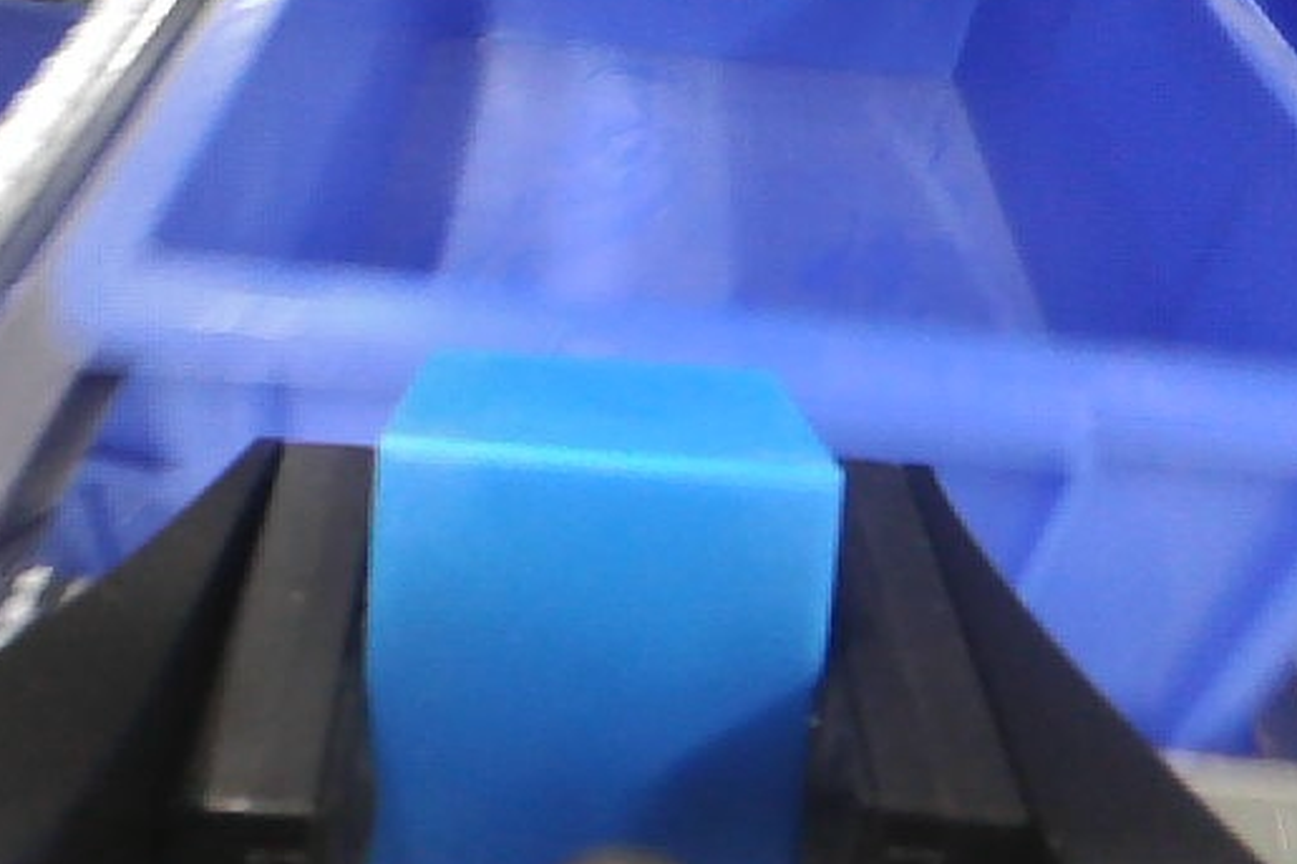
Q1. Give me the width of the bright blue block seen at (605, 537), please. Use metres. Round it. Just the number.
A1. 0.03

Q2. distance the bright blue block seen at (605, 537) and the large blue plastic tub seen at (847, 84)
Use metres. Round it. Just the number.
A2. 0.66

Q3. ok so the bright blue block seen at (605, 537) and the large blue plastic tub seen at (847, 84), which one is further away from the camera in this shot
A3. large blue plastic tub

